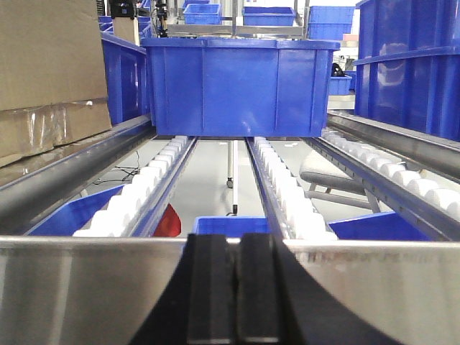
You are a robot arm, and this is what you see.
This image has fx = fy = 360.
Depth reading at the white roller tracks at (152, 185)? No need to be exact. Answer in a sentence. I'd say 15 inches.
Along the viewing direction, how far away is the rail at (126, 136)? No need to be exact. Tell me briefly. About 24 inches from the camera.
Check whether the width of the blue bin at (237, 86) is under 4 inches. Reply YES or NO. NO
how long is the blue bin at (237, 86) actually, not in the image
No need to be exact. Tell me briefly. Roughly 13 inches at its longest.
Given the carton at (50, 72) and the blue bin at (237, 86), return the one farther from the camera. Tell me briefly. The blue bin, I'd say.
